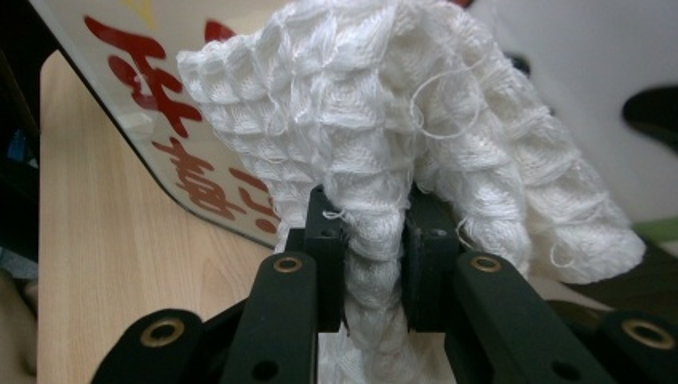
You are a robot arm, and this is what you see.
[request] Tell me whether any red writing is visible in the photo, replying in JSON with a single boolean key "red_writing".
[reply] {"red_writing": true}
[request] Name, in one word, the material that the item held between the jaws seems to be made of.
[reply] Fabric
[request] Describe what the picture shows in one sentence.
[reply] A black gripper holds a white, textured cloth in front of a pale panel with red characters, above a light wood-look surface.
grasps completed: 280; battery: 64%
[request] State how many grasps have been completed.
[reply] 280 grasps
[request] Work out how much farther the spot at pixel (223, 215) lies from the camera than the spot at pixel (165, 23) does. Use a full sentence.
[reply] Relative to the camera, the spot at pixel (223, 215) is deeper than the spot at pixel (165, 23) by 10.6 centimetres.
